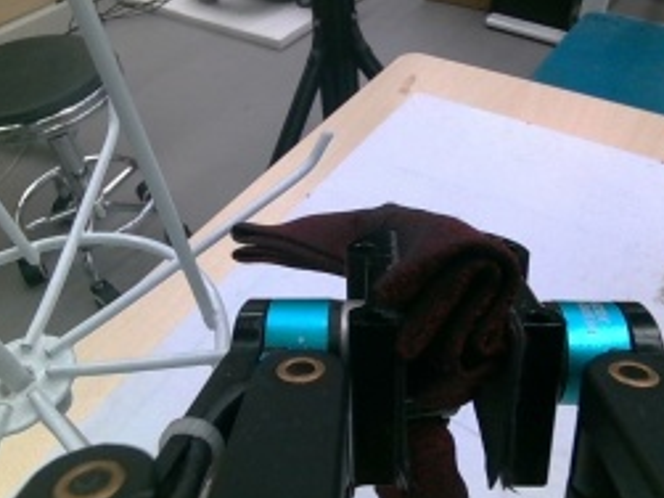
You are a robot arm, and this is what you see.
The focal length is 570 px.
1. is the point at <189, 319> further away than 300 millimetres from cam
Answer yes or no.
yes
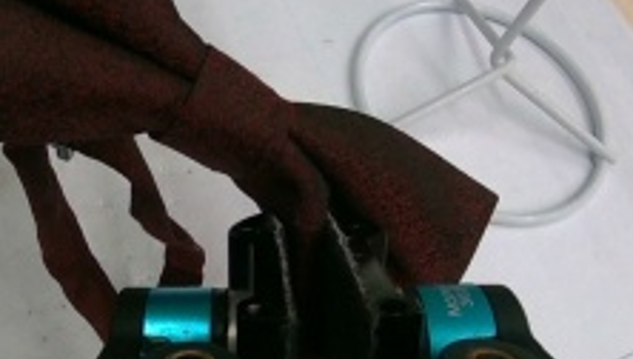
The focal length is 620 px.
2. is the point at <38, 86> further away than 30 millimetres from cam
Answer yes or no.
yes
